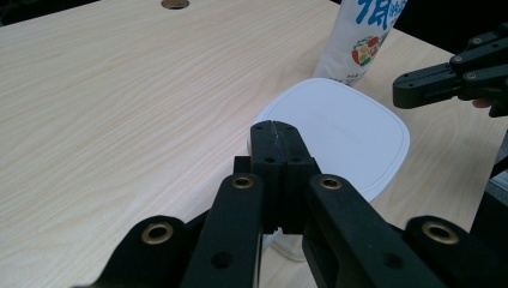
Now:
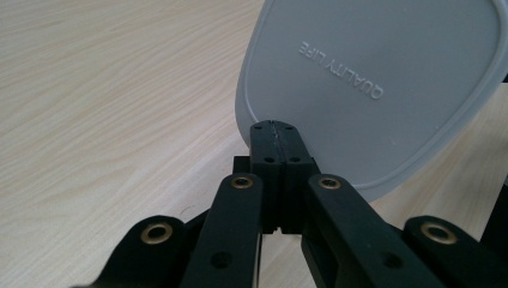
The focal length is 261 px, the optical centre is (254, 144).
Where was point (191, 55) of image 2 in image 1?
[186, 83]
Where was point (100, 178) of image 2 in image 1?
[101, 205]
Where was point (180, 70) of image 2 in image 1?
[176, 98]
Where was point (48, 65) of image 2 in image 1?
[50, 96]
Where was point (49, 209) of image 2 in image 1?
[53, 238]
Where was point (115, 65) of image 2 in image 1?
[115, 94]
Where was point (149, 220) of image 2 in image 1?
on the gripper
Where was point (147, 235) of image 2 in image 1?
on the gripper
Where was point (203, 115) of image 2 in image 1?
[199, 142]
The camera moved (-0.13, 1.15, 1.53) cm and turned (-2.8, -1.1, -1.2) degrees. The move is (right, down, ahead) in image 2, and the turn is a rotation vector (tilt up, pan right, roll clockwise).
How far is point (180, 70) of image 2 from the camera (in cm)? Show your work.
Same point in image 1: (176, 98)
Lens distortion: small
Corrected for the turn = (176, 98) rotated by (2.8, 1.1, 1.2) degrees = (182, 83)
Shift in y = 83 - 70 = 13 px
Pixels from centre = 83 - 144 = -61 px
Depth = (focal length * move down - pixels from centre * move ahead) / shift = (261 * 1.15 - (-61) * 1.53) / 13 = (300.15 - (-93.33)) / 13 = 393.48 / 13 = 30.3 cm
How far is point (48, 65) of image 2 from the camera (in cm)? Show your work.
Same point in image 1: (50, 96)
Lens distortion: small
Corrected for the turn = (50, 96) rotated by (2.8, 1.1, 1.2) degrees = (57, 79)
Shift in y = 79 - 65 = 14 px
Pixels from centre = 79 - 144 = -65 px
Depth = (focal length * move down - pixels from centre * move ahead) / shift = (261 * 1.15 - (-65) * 1.53) / 14 = (300.15 - (-99.45)) / 14 = 399.6 / 14 = 28.5 cm
